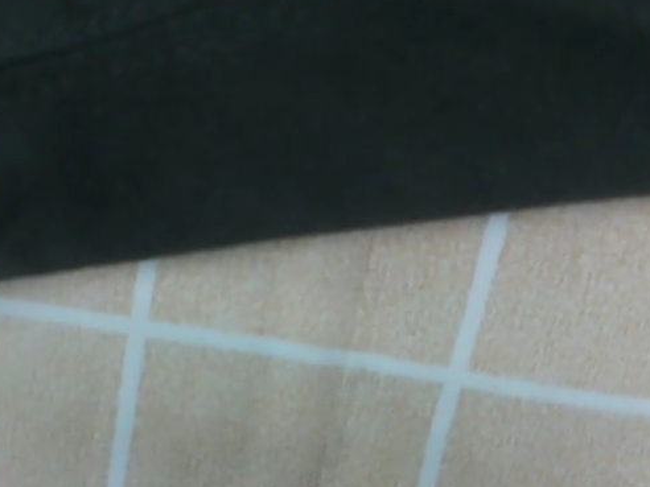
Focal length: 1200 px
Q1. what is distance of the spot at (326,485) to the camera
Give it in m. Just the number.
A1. 0.190

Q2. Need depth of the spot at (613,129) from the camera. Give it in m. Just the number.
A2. 0.168

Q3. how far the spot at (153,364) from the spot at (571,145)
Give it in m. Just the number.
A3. 0.069

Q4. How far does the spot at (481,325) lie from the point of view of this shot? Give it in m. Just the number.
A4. 0.180

